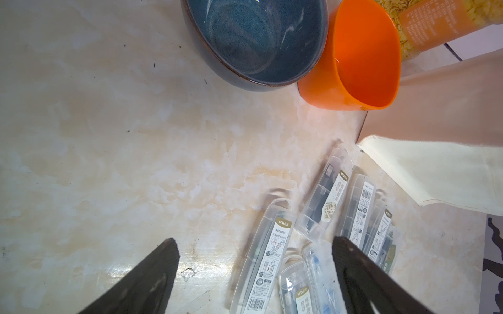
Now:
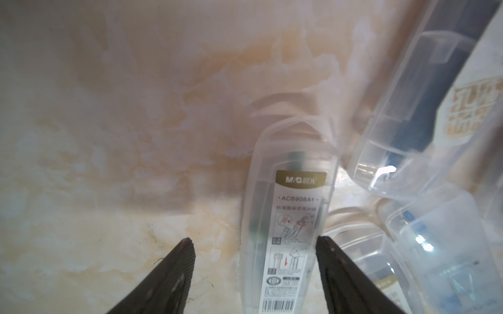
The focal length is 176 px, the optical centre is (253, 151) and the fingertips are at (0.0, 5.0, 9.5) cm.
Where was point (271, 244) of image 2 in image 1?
[265, 255]
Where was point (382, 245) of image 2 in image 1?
[304, 267]
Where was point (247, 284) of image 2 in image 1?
[245, 283]
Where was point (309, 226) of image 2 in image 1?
[282, 247]
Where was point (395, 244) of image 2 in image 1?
[308, 267]
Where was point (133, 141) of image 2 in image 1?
[216, 189]
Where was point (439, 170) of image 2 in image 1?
[323, 231]
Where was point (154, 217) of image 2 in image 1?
[202, 234]
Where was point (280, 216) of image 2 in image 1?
[273, 239]
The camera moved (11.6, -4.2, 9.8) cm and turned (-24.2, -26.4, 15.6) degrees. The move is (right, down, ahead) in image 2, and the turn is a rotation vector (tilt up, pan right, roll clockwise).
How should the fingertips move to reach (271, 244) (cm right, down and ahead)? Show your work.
In image 1: (265, 255)
Lens distortion: small
Corrected for the turn = (265, 255) rotated by (24.2, 26.4, -15.6) degrees = (367, 161)
Shift in x = 367 − 271 = 96 px
Pixels from centre = 367 − 253 = 114 px
Depth = (focal length × move right − pixels from centre × move ahead) / shift = (176 × 11.6 − 114 × 9.8) / 96 = (2041.6 − 1117.2) / 96 = 924.4 / 96 = 9.6 cm
Right of the camera ≈ 1.0 cm
Down from the camera ≈ 4.8 cm
From the fingertips = (right, down, depth) − fingertips = (1.0, 4.8, 9.6) − (0.0, 5.0, 9.5) = (1.0, -0.2, 0.1) cm
If I closed now, would that point be between the fingertips? yes
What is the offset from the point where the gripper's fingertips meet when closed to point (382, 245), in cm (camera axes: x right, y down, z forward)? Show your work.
In image 1: (304, 267)
Lens distortion: small
Corrected for the turn = (304, 267) rotated by (24.2, 26.4, -15.6) degrees = (421, 167)
Shift in y = 167 − 245 = -78 px
Pixels from centre = 167 − 151 = 16 px
Depth = (focal length × move down − pixels from centre × move ahead) / shift = (176 × (-4.2) − 16 × 9.8) / (-78) = (-739.2 − 156.8) / (-78) = -896 / (-78) = 11.5 cm
Right of the camera ≈ 8.4 cm
Down from the camera ≈ 5.8 cm
From the fingertips = (right, down, depth) − fingertips = (8.4, 5.8, 11.5) − (0.0, 5.0, 9.5) = (8.4, 0.8, 2.0) cm
If I closed now, would that point be between the fingertips? no
